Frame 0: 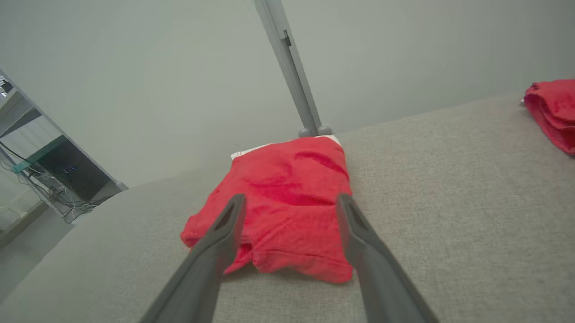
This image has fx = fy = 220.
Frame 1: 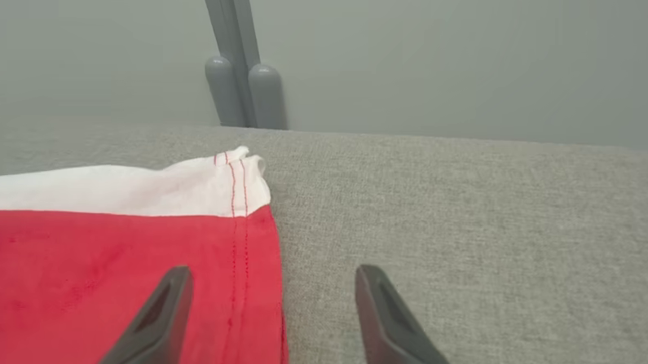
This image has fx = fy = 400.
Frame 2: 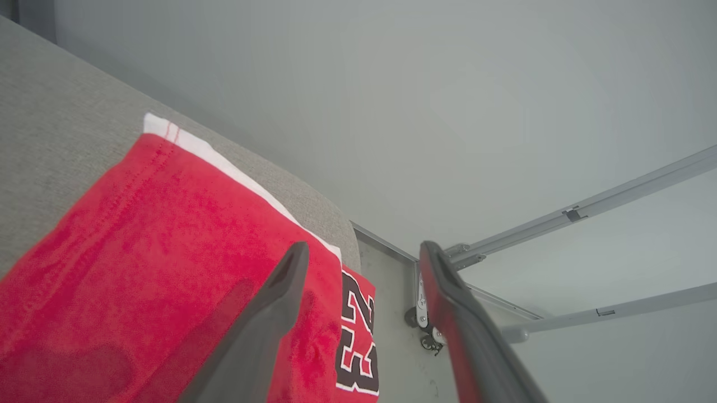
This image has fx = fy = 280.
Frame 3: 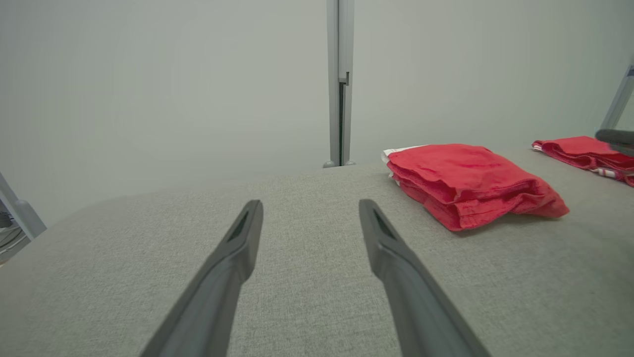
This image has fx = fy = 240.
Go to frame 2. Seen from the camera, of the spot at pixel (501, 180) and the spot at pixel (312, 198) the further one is the spot at pixel (501, 180).
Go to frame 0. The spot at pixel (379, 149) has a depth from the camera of 10.9 inches.
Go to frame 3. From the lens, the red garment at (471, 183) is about 10.1 inches away.
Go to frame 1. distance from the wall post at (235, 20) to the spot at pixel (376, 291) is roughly 19.3 inches
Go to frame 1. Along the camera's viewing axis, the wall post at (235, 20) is 20.2 inches out.
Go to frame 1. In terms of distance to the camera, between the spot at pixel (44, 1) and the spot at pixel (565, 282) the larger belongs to the spot at pixel (44, 1).
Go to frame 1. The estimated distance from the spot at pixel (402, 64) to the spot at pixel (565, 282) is 15.2 inches.
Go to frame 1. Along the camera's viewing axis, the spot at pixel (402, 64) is 19.5 inches out.
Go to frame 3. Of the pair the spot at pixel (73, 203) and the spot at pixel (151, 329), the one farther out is the spot at pixel (73, 203).
